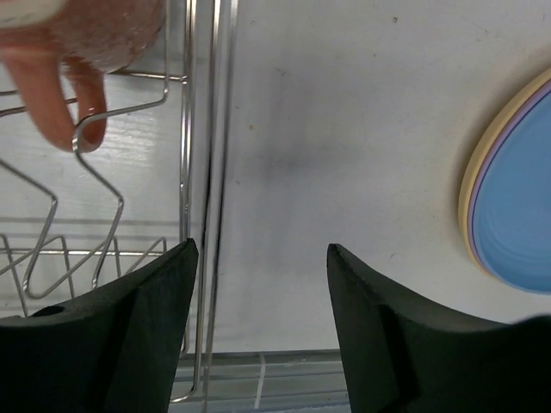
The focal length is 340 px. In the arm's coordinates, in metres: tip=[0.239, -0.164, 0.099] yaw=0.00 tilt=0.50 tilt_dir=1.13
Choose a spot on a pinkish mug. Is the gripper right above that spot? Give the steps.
Pinkish mug: pixel (83, 39)
Going straight down, the gripper lands at: (236, 178)
Offset right in the picture ≈ -0.055 m
Offset up in the picture ≈ 0.083 m
Picture right, in the arm's axes = (cos(yaw), sin(yaw)) = (cos(0.00), sin(0.00)) = (1.000, 0.000)
Picture up, in the arm's axes = (-sin(yaw), cos(yaw)) = (0.000, 1.000)
Move = offset right × picture right + offset up × picture up = -0.055 × (1.000, 0.000) + 0.083 × (0.000, 1.000) = (-0.055, 0.083) m
New position = tip + move = (0.239, -0.164) + (-0.055, 0.083) = (0.184, -0.081) m
Length of the move = √((-0.055)² + 0.083²) = 0.100 m
Lined up (within 0.02 m)? 0.100 ≥ 0.02, so no
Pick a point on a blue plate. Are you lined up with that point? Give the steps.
Blue plate: pixel (511, 214)
Going straight down, the gripper lands at: (236, 178)
Offset right in the picture ≈ 0.217 m
Offset up in the picture ≈ -0.038 m
Picture right, in the arm's axes = (cos(yaw), sin(yaw)) = (cos(0.00), sin(0.00)) = (1.000, 0.000)
Picture up, in the arm's axes = (-sin(yaw), cos(yaw)) = (0.000, 1.000)
Move = offset right × picture right + offset up × picture up = 0.217 × (1.000, 0.000) + (-0.038) × (0.000, 1.000) = (0.217, -0.038) m
New position = tip + move = (0.239, -0.164) + (0.217, -0.038) = (0.456, -0.202) m
Length of the move = √(0.217² + (-0.038)²) = 0.220 m
Lined up (within 0.02 m)? 0.220 ≥ 0.02, so no
